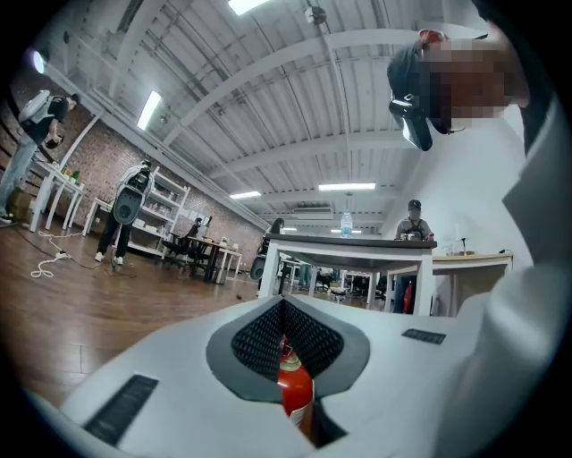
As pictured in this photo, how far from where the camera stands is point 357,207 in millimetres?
4343

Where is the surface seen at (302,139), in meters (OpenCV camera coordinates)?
(0.352, -1.735, 2.382)

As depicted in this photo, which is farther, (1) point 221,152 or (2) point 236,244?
(2) point 236,244

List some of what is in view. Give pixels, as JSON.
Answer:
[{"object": "red extinguisher", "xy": [294, 386]}]

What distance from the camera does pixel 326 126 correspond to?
201.5 cm

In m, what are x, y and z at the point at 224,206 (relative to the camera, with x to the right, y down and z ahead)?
(-2.261, -0.779, 4.816)

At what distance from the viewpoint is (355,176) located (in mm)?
3049

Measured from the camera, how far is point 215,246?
7.752 ft

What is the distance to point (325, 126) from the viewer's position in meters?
2.017

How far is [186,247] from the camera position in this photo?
8.240 feet

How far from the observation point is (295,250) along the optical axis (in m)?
0.641

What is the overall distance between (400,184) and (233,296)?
442.8 centimetres

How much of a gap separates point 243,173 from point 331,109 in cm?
288.5

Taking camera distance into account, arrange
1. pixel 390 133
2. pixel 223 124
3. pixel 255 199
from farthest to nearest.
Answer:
pixel 255 199 → pixel 223 124 → pixel 390 133

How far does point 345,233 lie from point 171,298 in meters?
1.690

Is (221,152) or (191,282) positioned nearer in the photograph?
(191,282)

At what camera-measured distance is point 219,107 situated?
1857mm

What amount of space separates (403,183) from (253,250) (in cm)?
601.1
